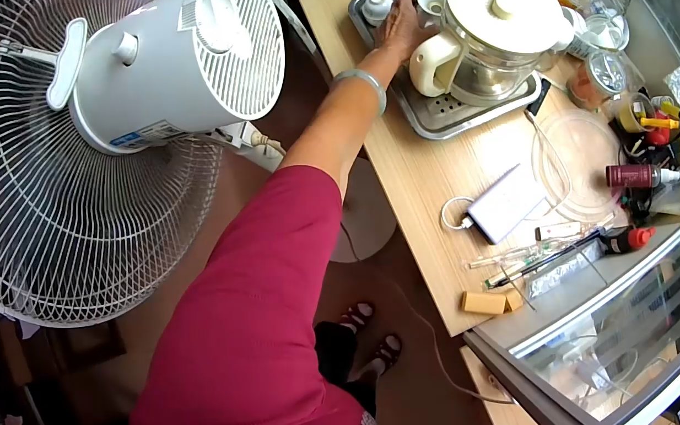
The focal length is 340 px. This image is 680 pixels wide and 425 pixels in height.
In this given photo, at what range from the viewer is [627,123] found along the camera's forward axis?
42.0 cm

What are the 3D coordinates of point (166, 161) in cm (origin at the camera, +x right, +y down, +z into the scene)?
(-19.8, -5.5, 34.2)

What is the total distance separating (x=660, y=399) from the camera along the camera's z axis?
326mm

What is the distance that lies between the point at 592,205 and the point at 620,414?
435 millimetres

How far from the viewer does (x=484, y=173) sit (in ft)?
1.606

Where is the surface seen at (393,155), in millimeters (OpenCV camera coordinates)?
(81, -87, 513)

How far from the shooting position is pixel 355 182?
4.022 feet

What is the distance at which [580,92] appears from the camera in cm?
46.1

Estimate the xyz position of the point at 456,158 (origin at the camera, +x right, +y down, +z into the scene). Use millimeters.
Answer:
(180, -84, 498)

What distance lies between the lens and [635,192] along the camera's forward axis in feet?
1.398

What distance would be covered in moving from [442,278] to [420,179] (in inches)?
6.07

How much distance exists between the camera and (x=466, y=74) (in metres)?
0.427

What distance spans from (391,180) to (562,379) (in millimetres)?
477

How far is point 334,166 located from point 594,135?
50.3 cm

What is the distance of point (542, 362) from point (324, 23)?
2.222 feet

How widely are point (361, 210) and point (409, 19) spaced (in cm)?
86.4

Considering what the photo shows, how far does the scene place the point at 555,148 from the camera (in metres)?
0.473

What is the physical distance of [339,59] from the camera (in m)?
0.538
